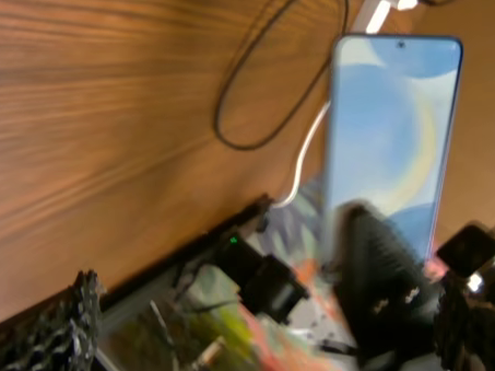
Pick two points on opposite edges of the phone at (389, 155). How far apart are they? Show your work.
Real size ≈ 11.0 cm
Opposite edges: (384, 220), (399, 37)
Size in the image = √((399 − 384)² + (220 − 37)²) = 184 px
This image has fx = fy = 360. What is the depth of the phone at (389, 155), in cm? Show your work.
Depth = focal length × real size / size in the image = 360 × 11.0 / 184 = 21.5 cm
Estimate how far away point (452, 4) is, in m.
0.792
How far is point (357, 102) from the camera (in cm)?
20.4
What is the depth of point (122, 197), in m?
0.331
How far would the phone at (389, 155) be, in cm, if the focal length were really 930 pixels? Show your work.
Depth = focal length × real size / size in the image = 930 × 11.0 / 184 = 55.6 cm
